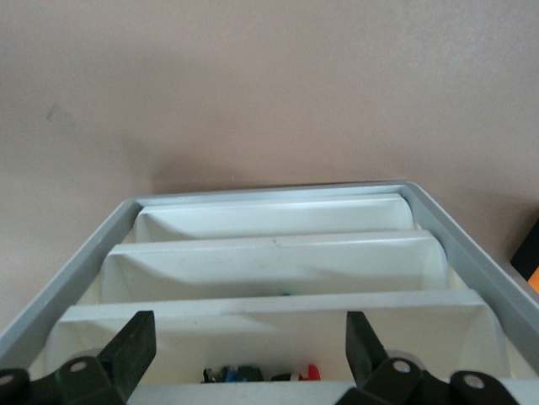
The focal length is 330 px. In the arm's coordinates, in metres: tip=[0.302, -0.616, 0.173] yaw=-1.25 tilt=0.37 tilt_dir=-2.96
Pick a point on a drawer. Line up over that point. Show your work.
Drawer: at (278, 253)
Spot straight below the gripper: (251, 329)
Error right in the picture ≈ 0.010 m
Error up in the picture ≈ -0.014 m (measured parallel to the ground, though from here the point appears above the landing spot)
Picture right, in the arm's axes = (cos(yaw), sin(yaw)) = (cos(-1.25), sin(-1.25)) = (0.315, -0.949)
Picture up, in the arm's axes = (-sin(yaw), cos(yaw)) = (0.949, 0.315)
Move = error right × picture right + error up × picture up = 0.010 × (0.315, -0.949) + (-0.014) × (0.949, 0.315) = (-0.010, -0.014) m
Target = tip + move = (0.302, -0.616) + (-0.010, -0.014) = (0.292, -0.630) m
Length of the move = √((-0.010)² + (-0.014)²) = 0.017 m
Already lined up (within 0.02 m)? 0.017 < 0.02, so yes
